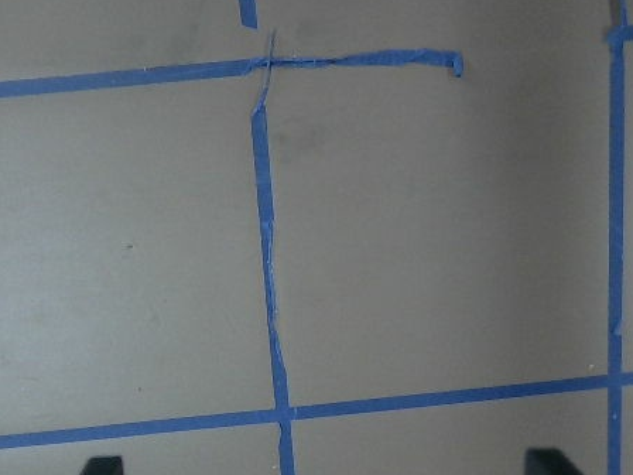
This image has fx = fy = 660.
line length pixel <85, 386> to pixel <297, 339> (cm) ... 15.0
camera depth of pixel <243, 101> (cm) ... 42.3
pixel <85, 386> depth estimate (cm) ... 44.6
pixel <338, 293> distance to camera (cm) ... 45.3
pixel <297, 339> distance from viewpoint (cm) ... 45.6
pixel <346, 311> camera range (cm) ... 45.6
